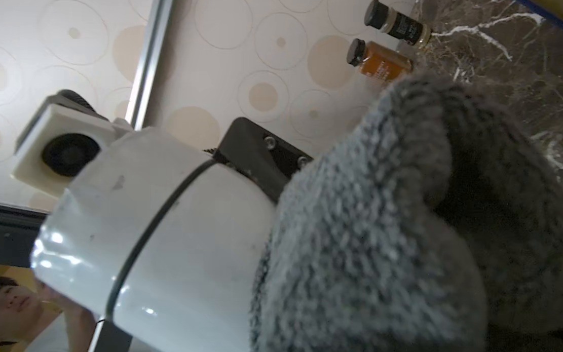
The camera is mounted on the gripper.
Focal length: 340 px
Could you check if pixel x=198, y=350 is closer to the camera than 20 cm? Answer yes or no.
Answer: Yes.
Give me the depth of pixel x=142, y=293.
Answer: 12.0 cm.
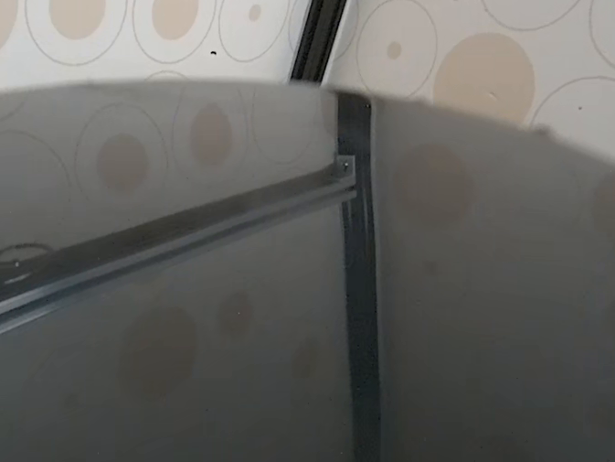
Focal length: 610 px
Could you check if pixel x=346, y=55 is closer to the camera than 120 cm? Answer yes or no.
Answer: Yes.
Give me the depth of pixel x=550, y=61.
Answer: 63.2 cm.
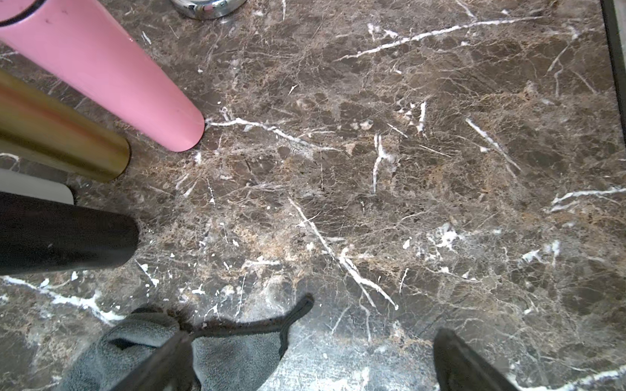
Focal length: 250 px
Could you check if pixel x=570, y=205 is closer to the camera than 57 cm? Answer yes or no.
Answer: Yes.
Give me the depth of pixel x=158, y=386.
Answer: 7.0 cm.
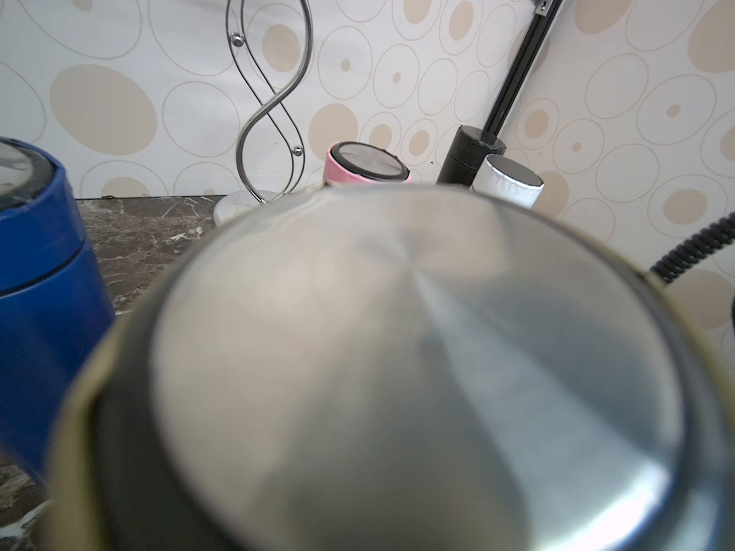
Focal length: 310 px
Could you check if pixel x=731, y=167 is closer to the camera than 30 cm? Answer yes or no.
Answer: No.
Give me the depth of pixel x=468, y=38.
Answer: 60.8 cm.
